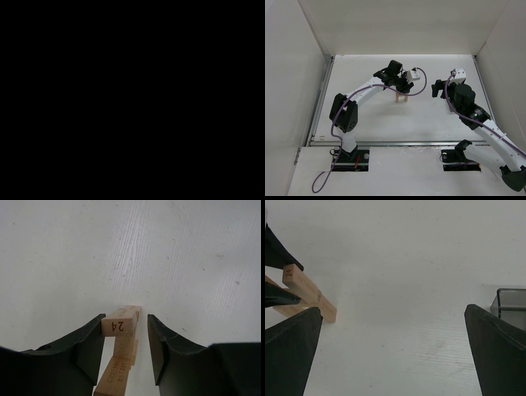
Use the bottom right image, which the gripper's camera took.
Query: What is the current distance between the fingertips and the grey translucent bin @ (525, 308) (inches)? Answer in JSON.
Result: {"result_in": 13.4}
